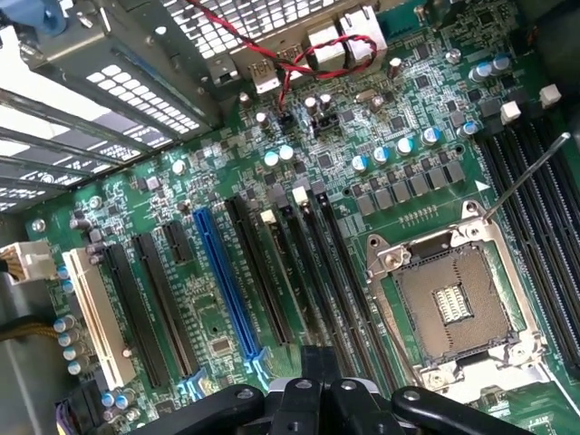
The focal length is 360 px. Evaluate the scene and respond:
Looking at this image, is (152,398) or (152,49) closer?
(152,49)

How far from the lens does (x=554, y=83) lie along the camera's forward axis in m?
0.19

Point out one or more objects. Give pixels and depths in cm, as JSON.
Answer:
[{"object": "empty processor socket", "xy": [449, 304], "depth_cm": 20.0}]

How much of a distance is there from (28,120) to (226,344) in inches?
5.98

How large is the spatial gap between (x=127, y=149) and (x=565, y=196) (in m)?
0.24

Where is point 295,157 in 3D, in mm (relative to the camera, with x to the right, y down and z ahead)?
(4, -38, 210)

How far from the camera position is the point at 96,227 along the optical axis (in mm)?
224

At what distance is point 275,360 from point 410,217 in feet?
0.38

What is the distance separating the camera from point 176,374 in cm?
21.8

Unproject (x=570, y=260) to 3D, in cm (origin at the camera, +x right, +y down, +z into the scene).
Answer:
(15.1, 2.1, 18.9)

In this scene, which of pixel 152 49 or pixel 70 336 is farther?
pixel 70 336

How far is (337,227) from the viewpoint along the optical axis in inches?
7.95

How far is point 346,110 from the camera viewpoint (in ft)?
0.68

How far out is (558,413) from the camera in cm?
19.4

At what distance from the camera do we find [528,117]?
0.584 feet

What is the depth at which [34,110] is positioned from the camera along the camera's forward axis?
0.13 meters

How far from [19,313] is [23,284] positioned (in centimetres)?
1.8

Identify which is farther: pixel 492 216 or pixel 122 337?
pixel 122 337
